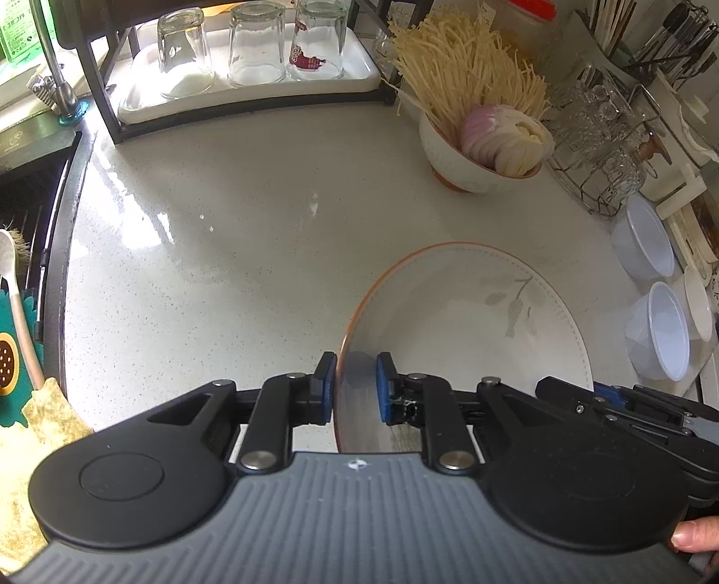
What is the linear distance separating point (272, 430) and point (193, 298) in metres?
0.169

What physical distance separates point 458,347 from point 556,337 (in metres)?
0.073

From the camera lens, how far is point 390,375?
116 millimetres

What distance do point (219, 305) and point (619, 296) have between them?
16.12 inches

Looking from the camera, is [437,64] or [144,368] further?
[437,64]

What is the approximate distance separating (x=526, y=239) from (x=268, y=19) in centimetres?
33.2

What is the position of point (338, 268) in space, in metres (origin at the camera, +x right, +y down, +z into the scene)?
(-0.015, -0.010, 0.242)

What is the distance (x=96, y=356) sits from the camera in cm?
17.8

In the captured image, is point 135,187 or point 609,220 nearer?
point 135,187

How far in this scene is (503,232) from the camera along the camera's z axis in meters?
0.293

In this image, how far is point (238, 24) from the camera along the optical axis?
235mm

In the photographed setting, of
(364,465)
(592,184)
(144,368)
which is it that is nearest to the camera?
(364,465)

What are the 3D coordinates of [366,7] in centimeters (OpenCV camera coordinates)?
(0.9, -30.6, 28.2)

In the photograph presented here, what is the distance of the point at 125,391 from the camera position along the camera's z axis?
176 mm

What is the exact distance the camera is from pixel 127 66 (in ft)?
0.931

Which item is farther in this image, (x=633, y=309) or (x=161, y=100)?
(x=633, y=309)

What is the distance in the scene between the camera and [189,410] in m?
0.078

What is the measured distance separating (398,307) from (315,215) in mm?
110

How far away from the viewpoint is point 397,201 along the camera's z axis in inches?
10.92

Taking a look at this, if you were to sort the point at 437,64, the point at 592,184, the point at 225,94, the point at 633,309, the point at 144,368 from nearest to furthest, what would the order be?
the point at 144,368
the point at 437,64
the point at 225,94
the point at 633,309
the point at 592,184

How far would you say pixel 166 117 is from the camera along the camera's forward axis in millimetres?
247

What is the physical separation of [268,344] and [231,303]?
0.037m

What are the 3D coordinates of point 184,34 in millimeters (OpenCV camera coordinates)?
(-170, -242, 228)
